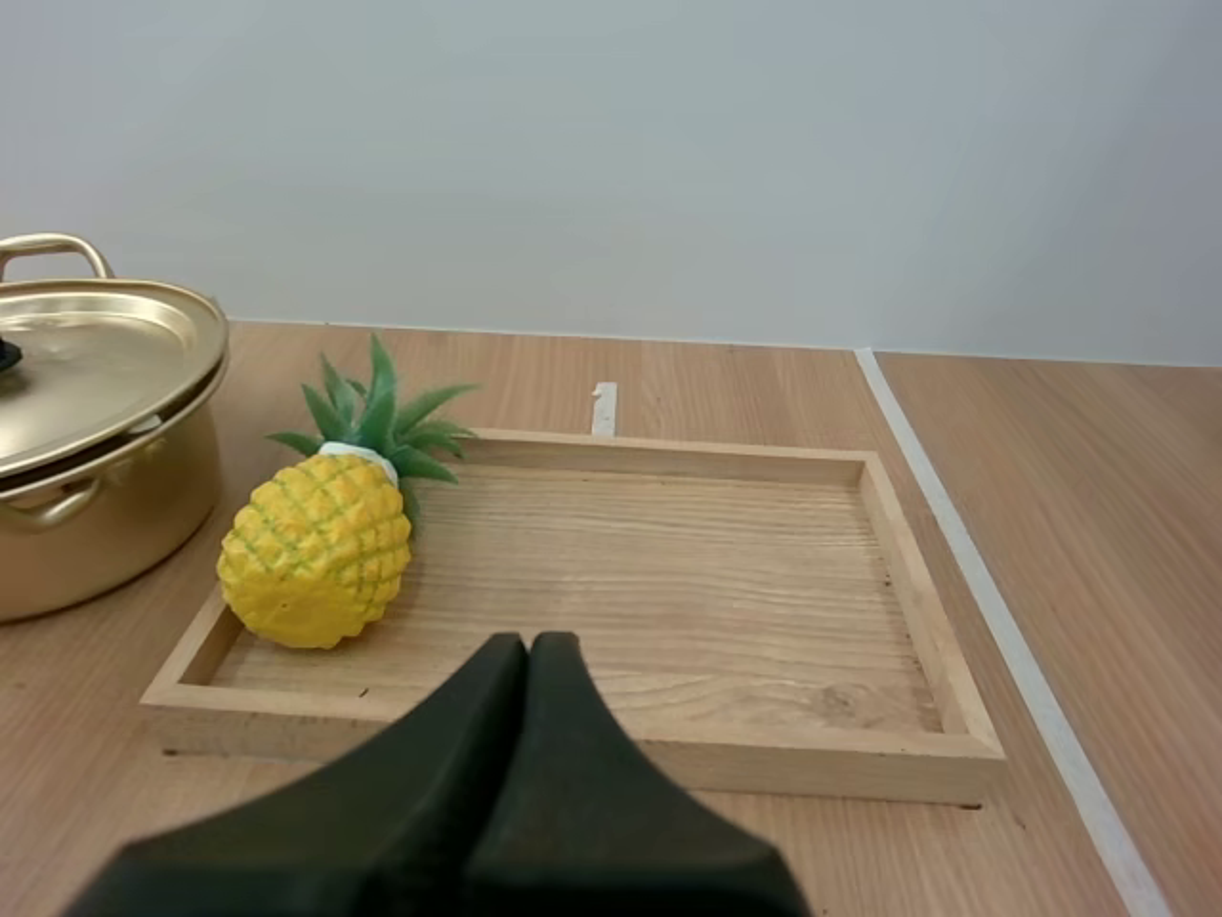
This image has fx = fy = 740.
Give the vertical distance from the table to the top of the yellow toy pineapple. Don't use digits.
three inches
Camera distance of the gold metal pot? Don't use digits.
ten inches
